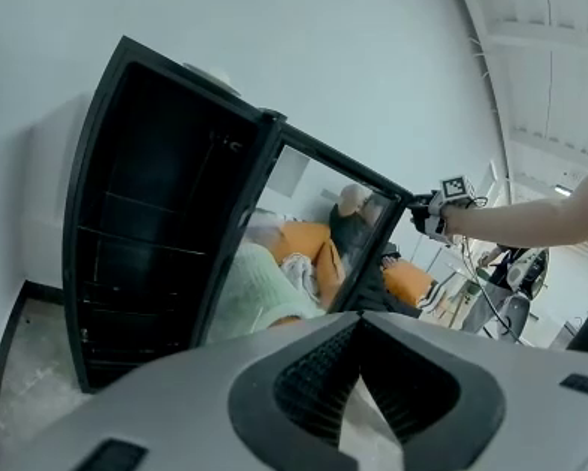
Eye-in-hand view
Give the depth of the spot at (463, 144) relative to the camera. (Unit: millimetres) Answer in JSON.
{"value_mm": 1797}

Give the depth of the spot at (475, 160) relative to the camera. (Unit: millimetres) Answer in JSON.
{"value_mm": 2098}

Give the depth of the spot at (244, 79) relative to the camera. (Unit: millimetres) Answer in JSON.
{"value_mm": 835}

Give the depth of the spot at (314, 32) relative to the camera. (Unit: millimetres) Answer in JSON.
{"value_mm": 807}

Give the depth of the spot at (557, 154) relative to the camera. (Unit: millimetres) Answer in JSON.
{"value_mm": 1563}

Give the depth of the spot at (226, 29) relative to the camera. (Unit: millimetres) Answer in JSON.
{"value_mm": 688}

